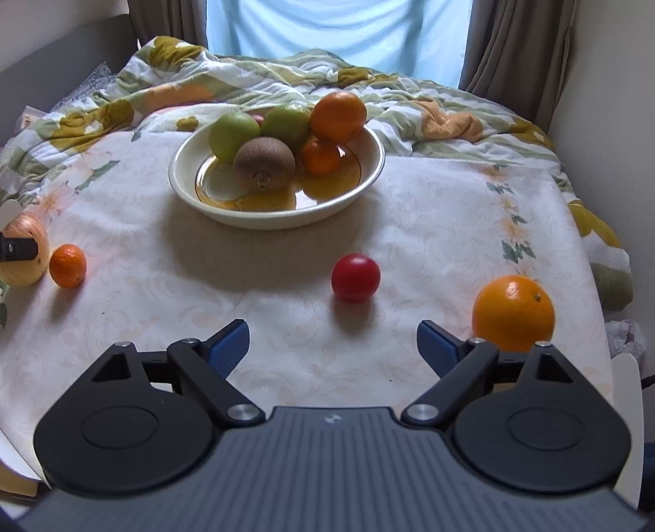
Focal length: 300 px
**Question:** Roughly how far is the table at pixel (430, 213) from the large orange at pixel (513, 313) in the actual scene? Report lengths in millimetres. Use a full sentence.
**Answer:** A straight line from the table at pixel (430, 213) to the large orange at pixel (513, 313) would be 131 millimetres long.

**Question:** how far away is the kiwi at pixel (264, 163) from the camera in this shot
Report lengths in millimetres. Use a full sentence.
**Answer:** Seen from the camera, the kiwi at pixel (264, 163) lies at a depth of 229 millimetres.

**Question:** Compute the depth of the red tomato at pixel (355, 277) in camera coordinates. Report lengths in millimetres. Use a full sentence.
**Answer:** Relative to the camera, the red tomato at pixel (355, 277) sits at a depth of 186 millimetres.

**Question:** Which is the more distant of the table at pixel (430, 213) and the large orange at pixel (513, 313)? Use a full sentence.
**Answer:** Looking at the table at pixel (430, 213) and the large orange at pixel (513, 313), the one further back is the table.

**Question:** Tell me if the spot at (308, 85) is nearer to the camera than 500 millimetres. (yes/no)
**Answer:** no

**Question:** Let me check the distance from the red tomato at pixel (355, 277) to the kiwi at pixel (264, 163). Report lengths in millimetres. Use a full sentence.
**Answer:** The kiwi at pixel (264, 163) lies at a distance from the red tomato at pixel (355, 277) of about 116 millimetres.

**Question:** If you measured from the camera, would the spot at (486, 39) or the cream bowl at pixel (229, 213) be closer? Use a full sentence.
**Answer:** Of the spot at (486, 39) and the cream bowl at pixel (229, 213), the one in front from the camera's view is the cream bowl at pixel (229, 213).

